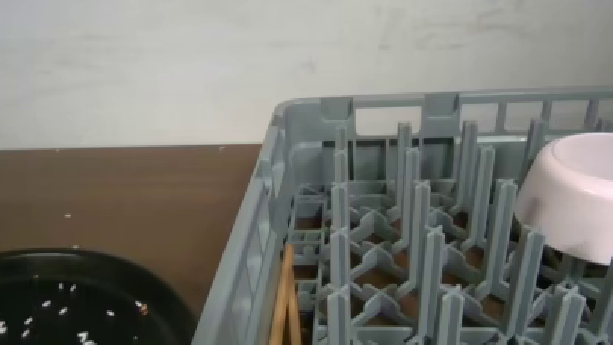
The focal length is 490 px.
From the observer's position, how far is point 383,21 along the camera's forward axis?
0.57 meters

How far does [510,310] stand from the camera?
29.7 cm

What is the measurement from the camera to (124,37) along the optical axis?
0.60 m

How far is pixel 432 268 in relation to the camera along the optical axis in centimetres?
28.2

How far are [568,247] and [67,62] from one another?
0.59m

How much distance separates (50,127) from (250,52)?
0.30 m

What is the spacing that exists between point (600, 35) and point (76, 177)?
2.043ft

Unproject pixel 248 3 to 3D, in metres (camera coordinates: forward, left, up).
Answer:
(0.573, 0.067, 0.193)

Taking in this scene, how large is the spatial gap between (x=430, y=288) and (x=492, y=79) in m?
0.37

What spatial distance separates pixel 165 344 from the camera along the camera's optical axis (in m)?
0.33

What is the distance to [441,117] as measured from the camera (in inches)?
18.48

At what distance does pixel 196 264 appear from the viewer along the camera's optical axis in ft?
1.38

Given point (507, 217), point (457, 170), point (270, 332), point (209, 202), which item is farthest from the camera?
point (209, 202)

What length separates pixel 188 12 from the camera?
0.58m

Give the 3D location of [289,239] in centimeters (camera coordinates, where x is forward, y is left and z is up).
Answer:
(40.9, 1.4, -5.7)

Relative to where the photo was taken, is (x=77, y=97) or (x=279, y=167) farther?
(x=77, y=97)

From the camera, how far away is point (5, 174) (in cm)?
61.1

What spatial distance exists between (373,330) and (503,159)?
9.81 inches

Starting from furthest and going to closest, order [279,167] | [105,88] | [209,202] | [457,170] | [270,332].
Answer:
[105,88] → [209,202] → [457,170] → [279,167] → [270,332]

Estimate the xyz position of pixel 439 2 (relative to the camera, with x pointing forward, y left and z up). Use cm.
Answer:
(55.5, -14.6, 18.7)

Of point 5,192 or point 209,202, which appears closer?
point 209,202

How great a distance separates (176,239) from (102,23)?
30.8cm

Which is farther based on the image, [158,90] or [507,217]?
[158,90]
